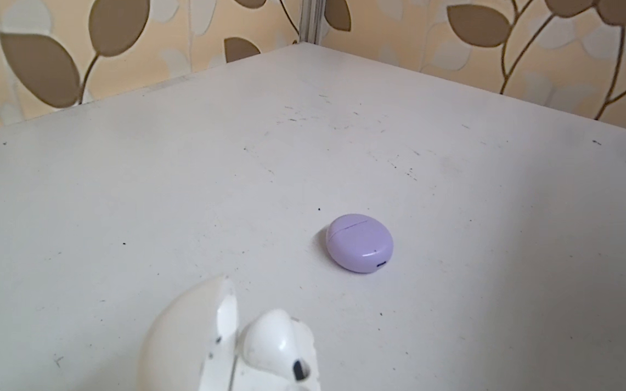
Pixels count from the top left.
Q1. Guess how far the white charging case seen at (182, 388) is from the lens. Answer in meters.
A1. 0.065

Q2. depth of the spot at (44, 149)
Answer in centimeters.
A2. 35.1

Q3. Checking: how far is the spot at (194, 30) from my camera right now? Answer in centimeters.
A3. 58.9

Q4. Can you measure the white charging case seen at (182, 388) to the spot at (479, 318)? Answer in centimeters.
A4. 23.2

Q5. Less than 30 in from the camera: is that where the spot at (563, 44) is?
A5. Yes.

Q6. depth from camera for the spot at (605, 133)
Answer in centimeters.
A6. 53.2

